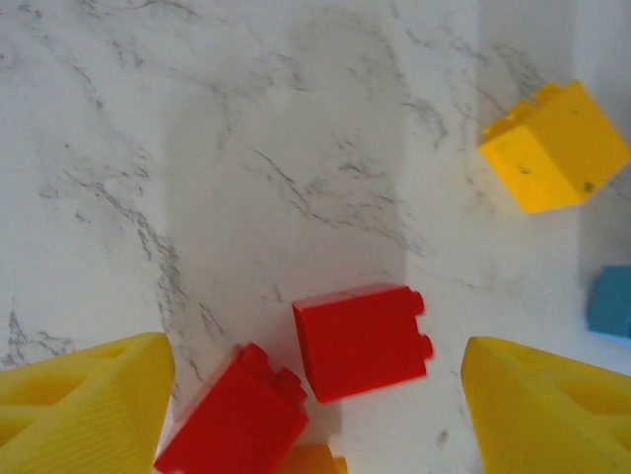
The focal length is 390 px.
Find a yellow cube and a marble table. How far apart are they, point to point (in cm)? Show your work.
Yellow cube: pixel (554, 146), depth ≈ 14.5 cm
Marble table: pixel (296, 148), depth ≈ 16.2 cm
Offset in the image plane ≈ 9.9 cm
Depth offset = 16.2 − 14.5 = 1.7 cm
Straight-line distance = √(offset in the image plane² + depth offset²) = √(9.9² + 1.7²) = 10.0 cm
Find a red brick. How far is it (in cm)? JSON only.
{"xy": [361, 341], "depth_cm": 12.8}
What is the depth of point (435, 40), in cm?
17.6
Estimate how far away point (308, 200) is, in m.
0.161
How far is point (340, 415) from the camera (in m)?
0.156
